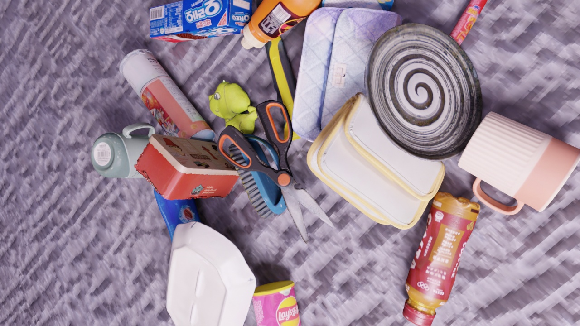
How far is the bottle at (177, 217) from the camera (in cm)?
74.2
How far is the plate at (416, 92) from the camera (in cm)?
52.5
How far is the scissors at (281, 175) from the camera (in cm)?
63.2
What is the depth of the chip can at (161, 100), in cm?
75.0
